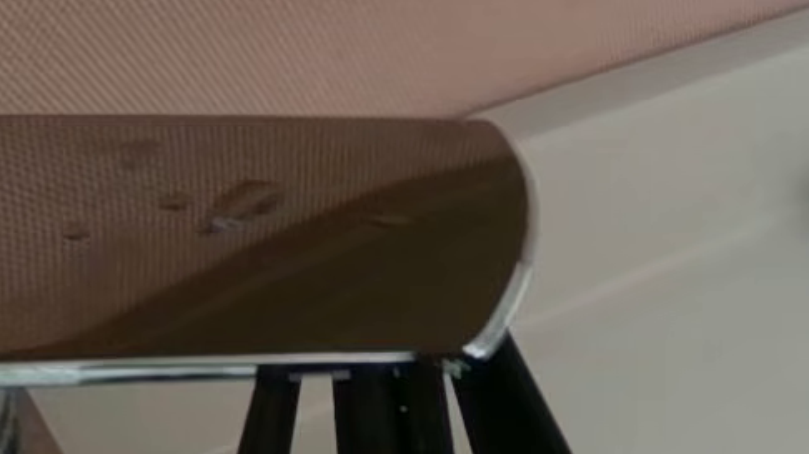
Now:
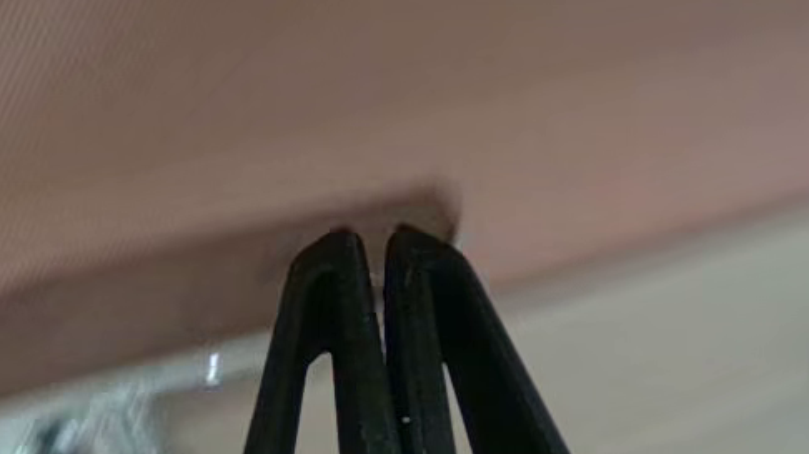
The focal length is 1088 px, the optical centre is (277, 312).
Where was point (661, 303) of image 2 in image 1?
[628, 134]
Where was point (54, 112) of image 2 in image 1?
out of view
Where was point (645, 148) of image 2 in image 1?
out of view
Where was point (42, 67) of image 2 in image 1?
out of view
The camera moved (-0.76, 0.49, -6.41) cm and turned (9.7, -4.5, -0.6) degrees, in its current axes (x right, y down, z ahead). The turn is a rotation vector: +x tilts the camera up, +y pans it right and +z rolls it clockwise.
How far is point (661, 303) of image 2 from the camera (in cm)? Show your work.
In image 1: (628, 134)
Lens distortion: small
With the camera's turn undone = (628, 134) rotated by (-9.7, 4.5, 0.6) degrees = (721, 322)
Parallax in x = 721 − 661 = 60 px
Pixels from centre = 721 − 277 = 444 px
Depth = (focal length × move right − pixels from centre × move ahead) / parallax = (1088 × (-0.76) − 444 × (-6.41)) / 60 = (-826.88 − (-2846.04)) / 60 = 2019.16 / 60 = 33.7 cm
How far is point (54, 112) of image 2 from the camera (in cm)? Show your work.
In image 1: out of view, so can't triangulate
Depth ≈ 25.0 cm
